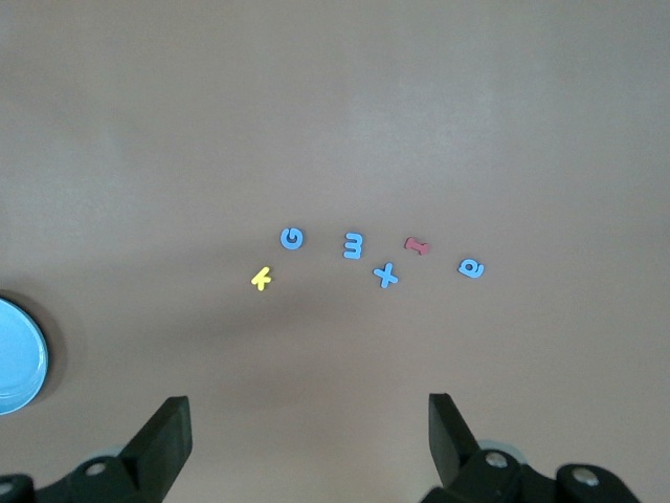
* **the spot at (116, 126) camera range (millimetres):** 578
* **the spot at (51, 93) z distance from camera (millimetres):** 574
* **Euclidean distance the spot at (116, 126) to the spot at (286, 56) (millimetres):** 264
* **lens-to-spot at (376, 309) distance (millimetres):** 615
